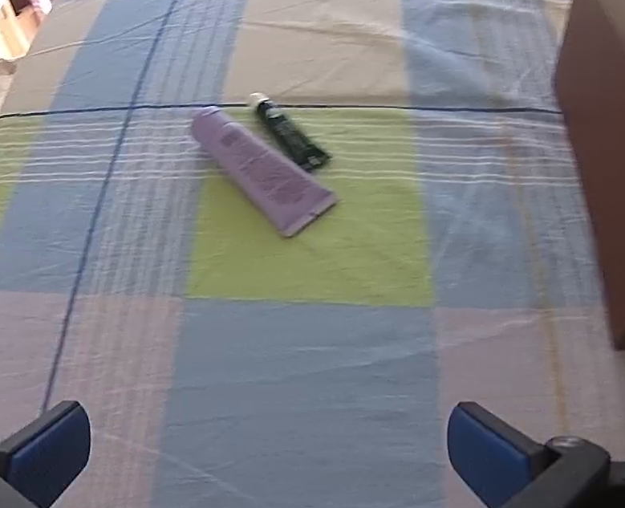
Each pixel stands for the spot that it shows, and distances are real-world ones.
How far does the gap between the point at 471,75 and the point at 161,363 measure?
331 millimetres

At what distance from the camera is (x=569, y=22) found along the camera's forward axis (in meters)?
0.40

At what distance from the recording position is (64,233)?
384 millimetres

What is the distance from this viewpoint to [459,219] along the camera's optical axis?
0.38 meters

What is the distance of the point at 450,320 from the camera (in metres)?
0.34

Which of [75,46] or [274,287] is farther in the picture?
[75,46]

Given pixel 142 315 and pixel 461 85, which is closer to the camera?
pixel 142 315

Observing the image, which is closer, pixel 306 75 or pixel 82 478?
pixel 82 478

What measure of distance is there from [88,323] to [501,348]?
0.802 feet

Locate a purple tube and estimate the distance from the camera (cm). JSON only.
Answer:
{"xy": [261, 170], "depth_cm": 38.8}

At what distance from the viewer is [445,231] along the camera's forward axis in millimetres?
377

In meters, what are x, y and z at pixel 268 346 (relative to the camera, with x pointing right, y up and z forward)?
(-0.025, -0.052, 0.334)

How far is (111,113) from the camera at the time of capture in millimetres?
452

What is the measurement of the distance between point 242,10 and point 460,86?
21.5 centimetres

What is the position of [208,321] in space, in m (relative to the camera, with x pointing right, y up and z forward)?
(-0.061, -0.039, 0.344)

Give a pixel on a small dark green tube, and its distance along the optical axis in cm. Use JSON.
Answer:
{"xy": [290, 140], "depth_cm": 41.7}

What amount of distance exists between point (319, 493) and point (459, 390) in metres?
0.09

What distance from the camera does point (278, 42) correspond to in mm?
495

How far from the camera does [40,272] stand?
36.6 centimetres
